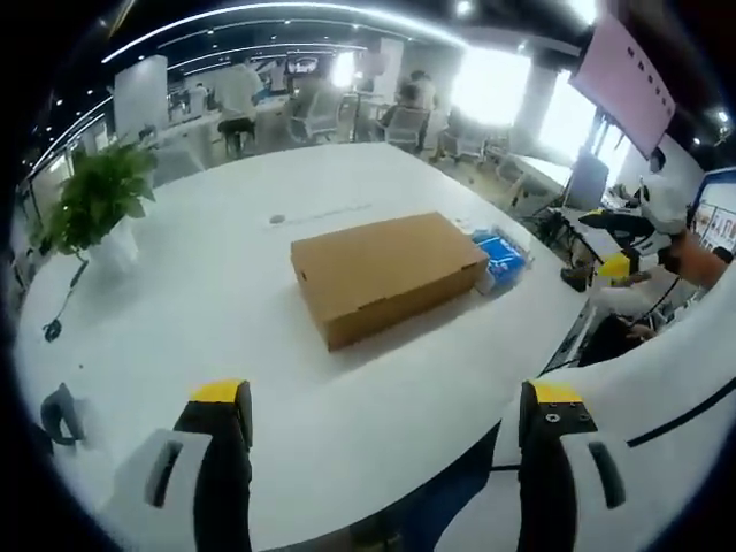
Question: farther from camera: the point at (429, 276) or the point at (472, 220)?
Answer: the point at (472, 220)

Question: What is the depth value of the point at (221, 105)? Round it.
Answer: around 63 inches

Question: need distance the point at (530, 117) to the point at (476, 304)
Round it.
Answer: around 144 inches

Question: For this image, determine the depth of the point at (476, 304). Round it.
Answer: around 18 inches

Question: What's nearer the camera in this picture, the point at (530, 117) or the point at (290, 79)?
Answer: the point at (290, 79)

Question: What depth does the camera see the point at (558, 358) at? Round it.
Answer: around 15 inches

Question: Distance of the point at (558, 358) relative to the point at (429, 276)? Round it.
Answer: around 13 inches

